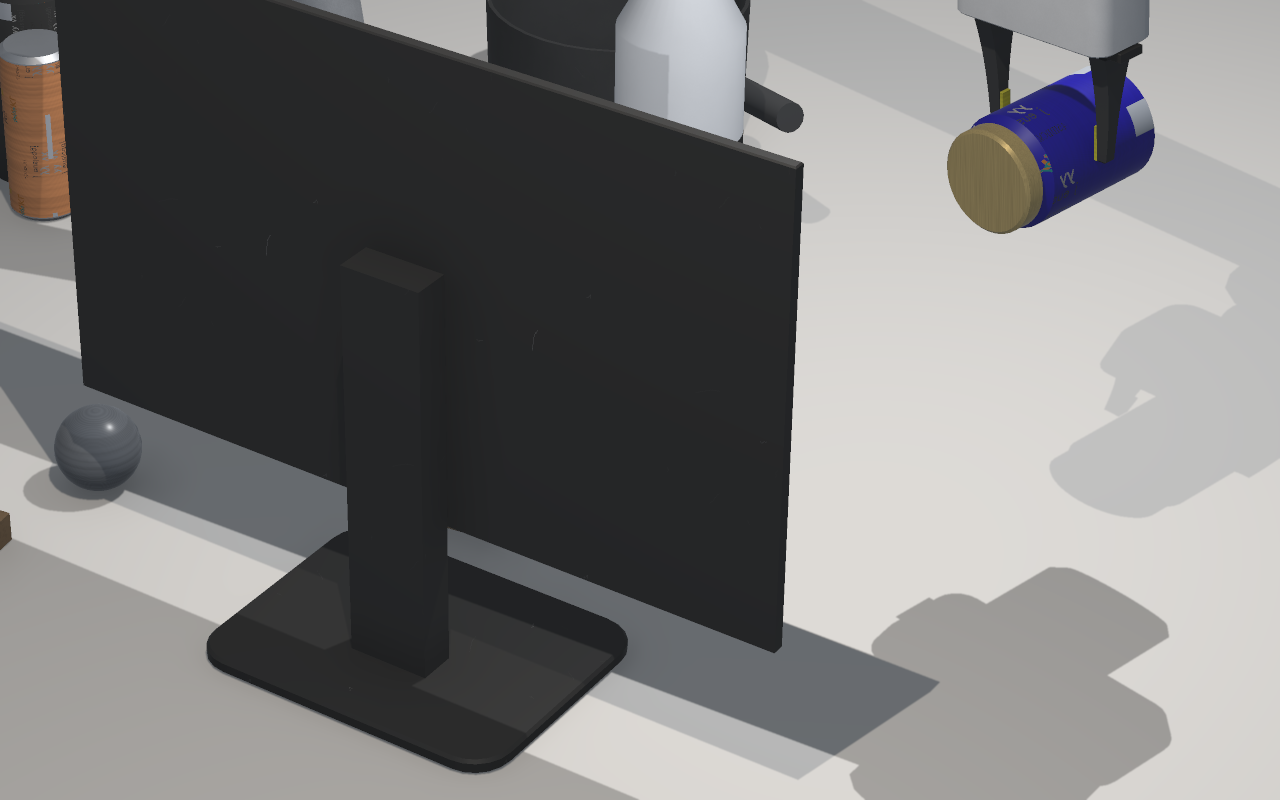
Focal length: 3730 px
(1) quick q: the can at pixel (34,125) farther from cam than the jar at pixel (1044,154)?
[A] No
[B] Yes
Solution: B
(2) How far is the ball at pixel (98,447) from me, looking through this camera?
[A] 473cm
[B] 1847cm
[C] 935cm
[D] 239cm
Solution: D
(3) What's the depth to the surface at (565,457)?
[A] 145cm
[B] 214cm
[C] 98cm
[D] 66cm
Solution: B
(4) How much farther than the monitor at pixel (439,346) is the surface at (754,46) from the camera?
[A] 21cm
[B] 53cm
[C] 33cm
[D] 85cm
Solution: D
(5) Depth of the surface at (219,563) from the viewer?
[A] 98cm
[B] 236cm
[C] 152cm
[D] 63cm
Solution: B
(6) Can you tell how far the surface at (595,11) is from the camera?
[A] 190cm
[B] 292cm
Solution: B
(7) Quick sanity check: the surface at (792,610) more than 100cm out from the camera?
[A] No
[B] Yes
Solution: B
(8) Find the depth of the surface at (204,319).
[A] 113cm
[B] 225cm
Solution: B
